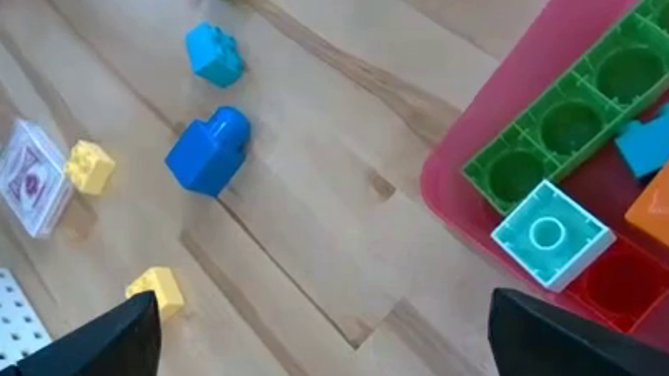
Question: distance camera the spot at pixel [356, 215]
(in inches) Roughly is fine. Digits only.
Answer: 13

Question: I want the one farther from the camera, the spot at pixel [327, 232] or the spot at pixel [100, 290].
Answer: spot at pixel [100, 290]

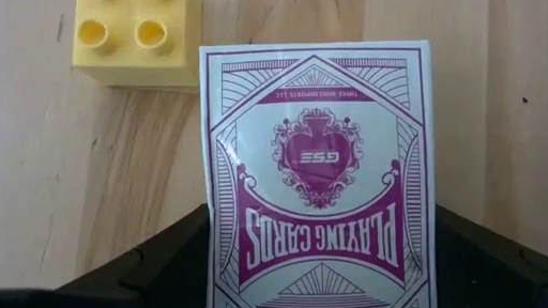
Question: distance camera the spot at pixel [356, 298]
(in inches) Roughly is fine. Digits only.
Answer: 3

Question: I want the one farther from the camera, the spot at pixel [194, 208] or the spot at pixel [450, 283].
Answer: spot at pixel [194, 208]

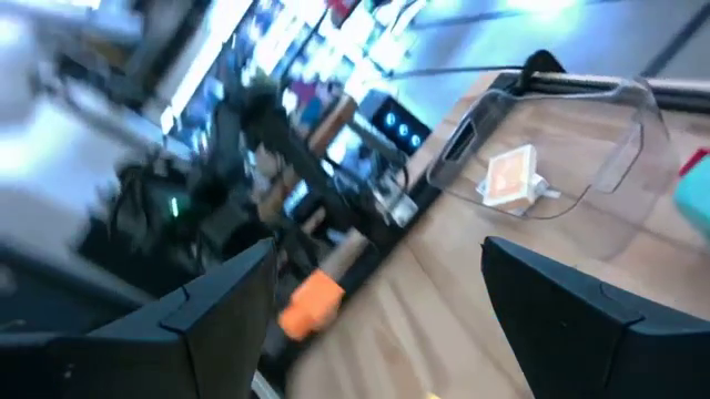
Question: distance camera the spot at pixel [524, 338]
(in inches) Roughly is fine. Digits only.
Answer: 3

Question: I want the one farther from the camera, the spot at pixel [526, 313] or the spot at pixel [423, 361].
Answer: spot at pixel [423, 361]

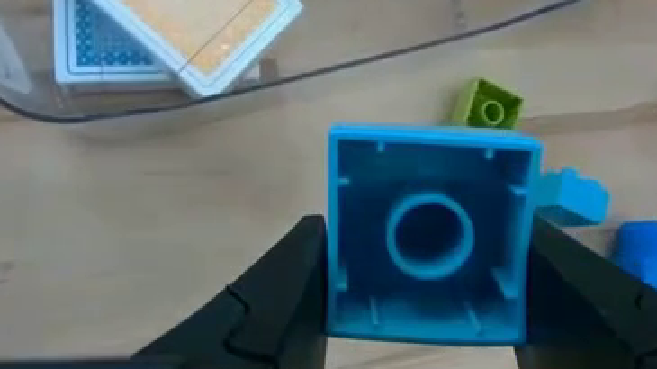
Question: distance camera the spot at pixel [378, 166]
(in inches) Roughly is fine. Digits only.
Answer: 4

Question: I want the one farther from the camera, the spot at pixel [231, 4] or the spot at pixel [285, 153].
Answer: spot at pixel [285, 153]

